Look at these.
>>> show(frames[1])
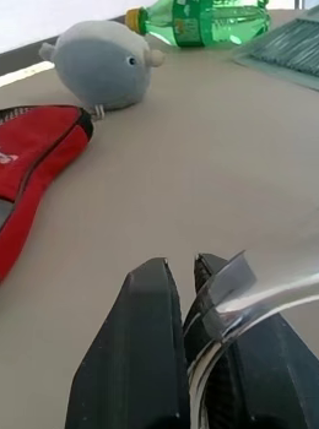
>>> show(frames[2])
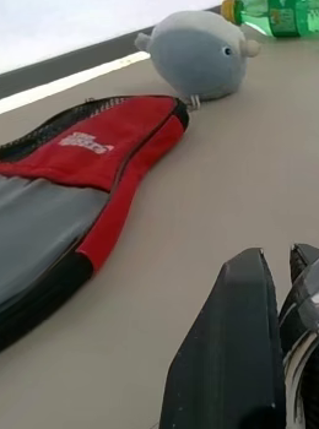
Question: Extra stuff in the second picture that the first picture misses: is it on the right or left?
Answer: left

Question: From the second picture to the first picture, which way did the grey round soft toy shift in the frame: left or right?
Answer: left

